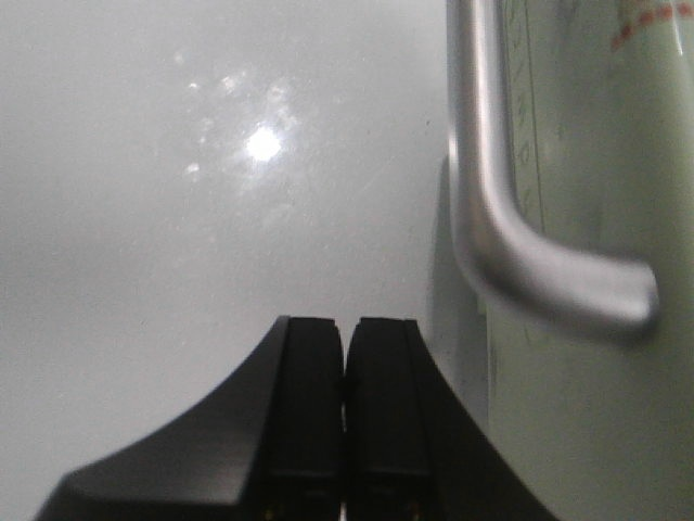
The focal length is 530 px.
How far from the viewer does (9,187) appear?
12.77 inches

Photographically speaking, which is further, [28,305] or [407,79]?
[407,79]

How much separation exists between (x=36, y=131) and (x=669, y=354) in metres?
0.358

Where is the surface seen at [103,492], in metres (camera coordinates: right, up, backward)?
(-0.028, -0.029, -0.061)

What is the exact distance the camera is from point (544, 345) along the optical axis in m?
0.187

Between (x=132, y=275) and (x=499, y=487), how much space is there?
292mm

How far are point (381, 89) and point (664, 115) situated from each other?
284mm

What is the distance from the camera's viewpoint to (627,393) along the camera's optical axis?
12.9cm

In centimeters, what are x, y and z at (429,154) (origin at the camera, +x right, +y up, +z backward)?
(5.8, 5.7, -37.4)

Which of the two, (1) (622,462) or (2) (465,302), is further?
(2) (465,302)

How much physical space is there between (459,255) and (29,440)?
27.2 centimetres

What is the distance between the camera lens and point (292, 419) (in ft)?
0.268

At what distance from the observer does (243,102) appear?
366 millimetres

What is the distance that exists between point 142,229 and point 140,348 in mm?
72

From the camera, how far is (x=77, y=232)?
1.055 feet

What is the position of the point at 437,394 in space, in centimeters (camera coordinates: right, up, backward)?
(1.5, -2.6, -8.8)

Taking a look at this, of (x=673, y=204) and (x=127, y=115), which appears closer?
(x=673, y=204)

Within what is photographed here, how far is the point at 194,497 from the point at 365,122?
0.334 metres

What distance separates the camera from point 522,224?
118mm

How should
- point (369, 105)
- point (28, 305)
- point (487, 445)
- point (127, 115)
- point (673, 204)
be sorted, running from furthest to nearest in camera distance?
point (369, 105) > point (127, 115) > point (28, 305) > point (673, 204) > point (487, 445)

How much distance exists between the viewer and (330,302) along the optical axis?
33.3cm

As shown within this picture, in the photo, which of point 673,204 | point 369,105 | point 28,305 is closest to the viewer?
point 673,204

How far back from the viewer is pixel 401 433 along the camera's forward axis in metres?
0.078
